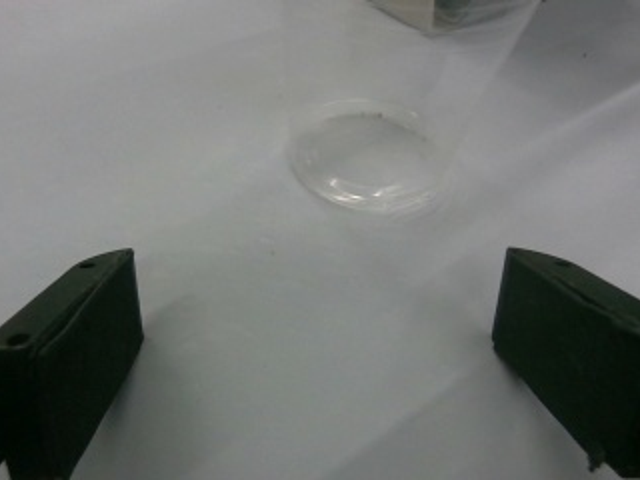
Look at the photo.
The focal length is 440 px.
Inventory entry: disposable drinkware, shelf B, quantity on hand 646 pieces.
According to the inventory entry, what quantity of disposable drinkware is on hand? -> The quantity on hand is 646 pieces.
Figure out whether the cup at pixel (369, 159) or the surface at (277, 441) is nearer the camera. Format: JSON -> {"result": "surface at (277, 441)"}
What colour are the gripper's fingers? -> Black
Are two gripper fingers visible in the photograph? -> Yes, both are visible.
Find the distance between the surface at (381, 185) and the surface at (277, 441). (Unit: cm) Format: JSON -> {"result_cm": 8.0}
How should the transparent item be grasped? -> Gently, to avoid crushing it.
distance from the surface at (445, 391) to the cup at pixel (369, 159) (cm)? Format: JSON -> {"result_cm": 7.5}
